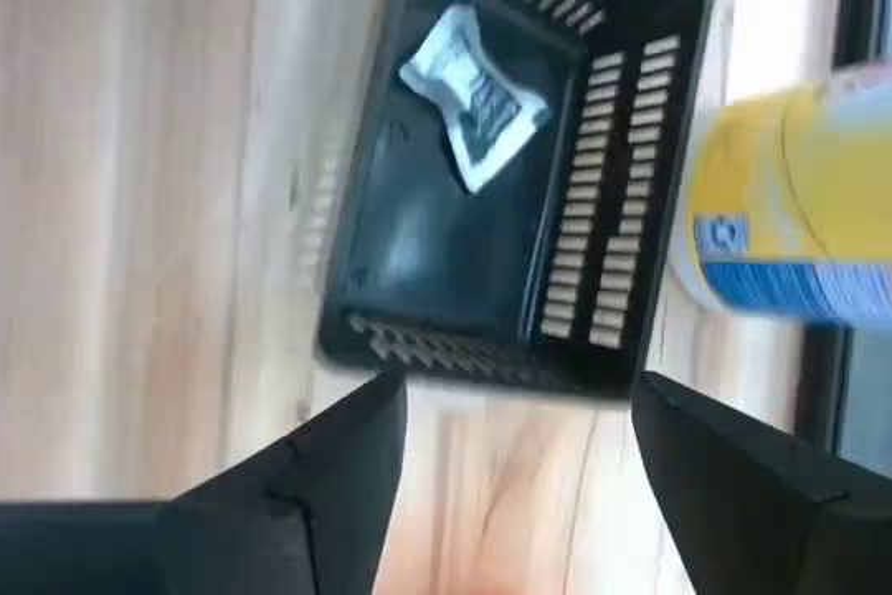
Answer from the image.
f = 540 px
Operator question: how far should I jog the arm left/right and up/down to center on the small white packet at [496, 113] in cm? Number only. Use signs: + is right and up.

[-0.1, +5.1]

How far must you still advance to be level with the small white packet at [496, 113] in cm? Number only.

12.0

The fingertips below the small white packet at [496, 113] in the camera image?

yes

